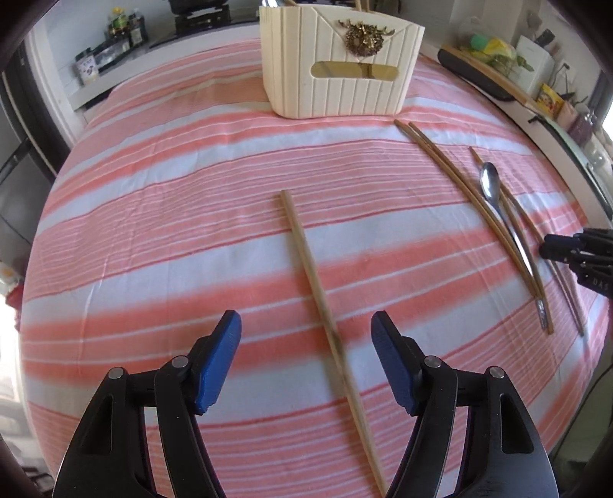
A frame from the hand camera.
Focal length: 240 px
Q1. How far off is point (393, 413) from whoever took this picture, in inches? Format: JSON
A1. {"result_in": 4.1}

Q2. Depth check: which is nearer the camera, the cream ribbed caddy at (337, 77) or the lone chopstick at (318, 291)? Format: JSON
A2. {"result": "lone chopstick"}

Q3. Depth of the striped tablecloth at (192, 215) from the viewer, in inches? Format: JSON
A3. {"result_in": 6.2}

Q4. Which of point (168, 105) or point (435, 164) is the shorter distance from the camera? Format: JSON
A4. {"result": "point (435, 164)"}

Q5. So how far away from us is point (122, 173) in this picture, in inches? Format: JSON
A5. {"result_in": 7.1}

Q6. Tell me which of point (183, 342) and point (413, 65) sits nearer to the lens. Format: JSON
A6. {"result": "point (183, 342)"}

